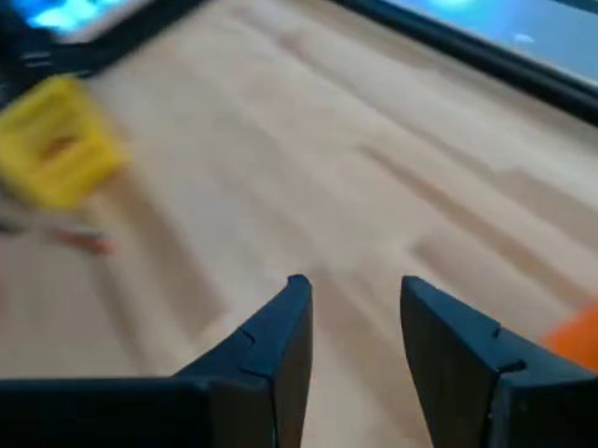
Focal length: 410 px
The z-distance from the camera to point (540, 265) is two hundred seventy-one millimetres.
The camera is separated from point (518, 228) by two hundred ninety millimetres.
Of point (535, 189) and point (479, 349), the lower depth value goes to point (479, 349).
